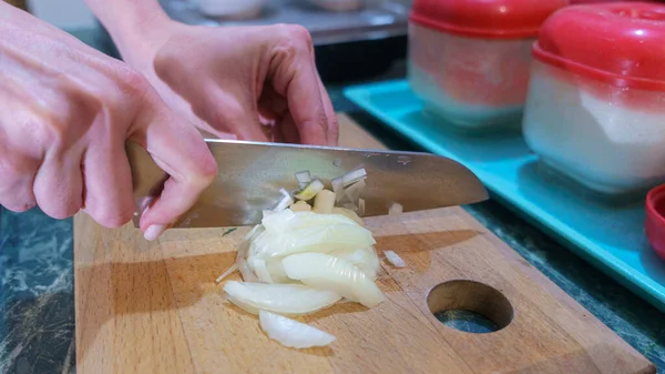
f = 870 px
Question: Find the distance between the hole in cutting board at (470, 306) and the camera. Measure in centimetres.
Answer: about 42.9 centimetres

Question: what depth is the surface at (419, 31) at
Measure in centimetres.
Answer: about 58.7 centimetres

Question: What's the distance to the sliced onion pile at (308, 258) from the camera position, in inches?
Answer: about 16.2 inches

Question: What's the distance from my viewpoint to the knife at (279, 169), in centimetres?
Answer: about 43.4 centimetres

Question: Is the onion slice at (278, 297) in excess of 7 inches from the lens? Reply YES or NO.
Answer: YES

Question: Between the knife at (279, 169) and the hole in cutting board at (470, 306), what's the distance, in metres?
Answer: about 0.117 metres

